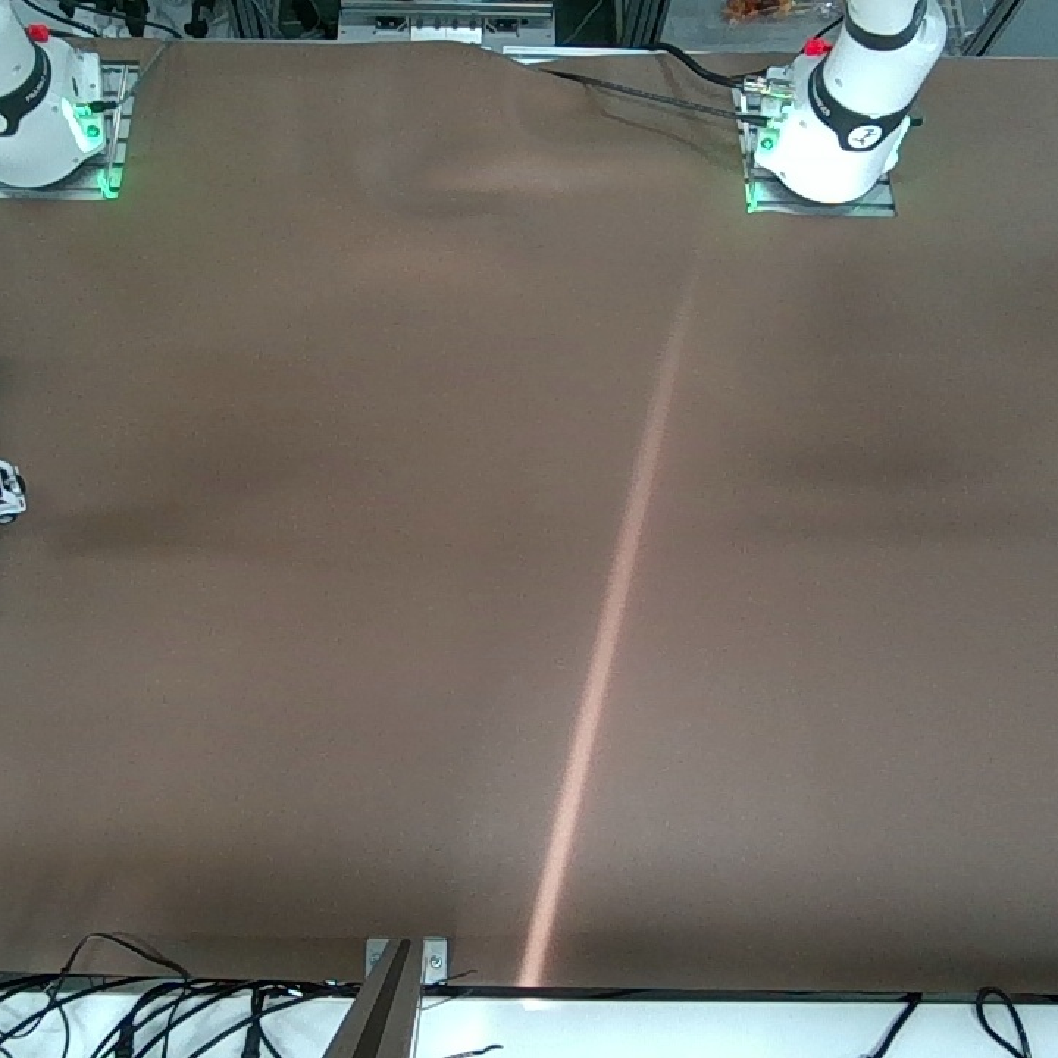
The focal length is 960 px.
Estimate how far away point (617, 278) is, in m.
1.21
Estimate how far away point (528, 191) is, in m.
1.24
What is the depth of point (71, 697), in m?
1.04
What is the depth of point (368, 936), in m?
0.96
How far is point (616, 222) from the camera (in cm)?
123.5
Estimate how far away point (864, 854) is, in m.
0.99
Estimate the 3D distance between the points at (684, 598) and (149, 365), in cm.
69.4
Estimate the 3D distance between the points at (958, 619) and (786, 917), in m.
0.39
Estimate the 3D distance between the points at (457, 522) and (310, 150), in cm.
54.4
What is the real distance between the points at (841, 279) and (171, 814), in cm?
102.1
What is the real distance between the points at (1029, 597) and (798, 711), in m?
0.30
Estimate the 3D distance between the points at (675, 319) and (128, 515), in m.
0.70
